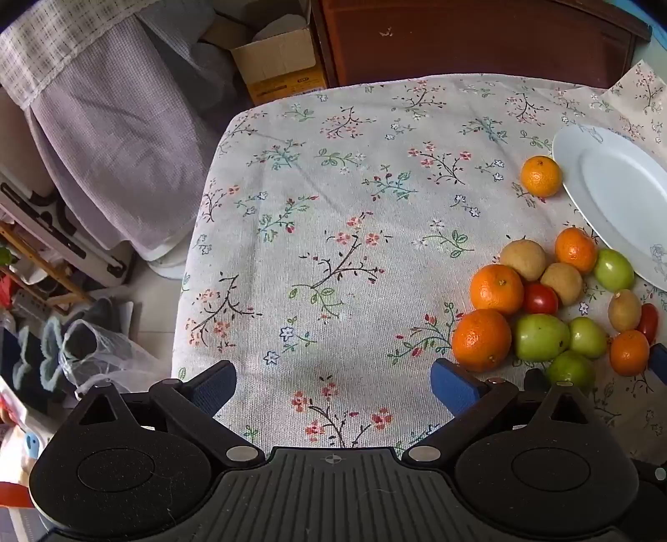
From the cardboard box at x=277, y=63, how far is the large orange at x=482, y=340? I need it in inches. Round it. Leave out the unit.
18
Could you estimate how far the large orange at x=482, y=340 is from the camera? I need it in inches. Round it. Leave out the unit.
5
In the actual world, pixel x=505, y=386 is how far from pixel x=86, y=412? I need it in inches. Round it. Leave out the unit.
5
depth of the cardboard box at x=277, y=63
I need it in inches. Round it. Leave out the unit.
15
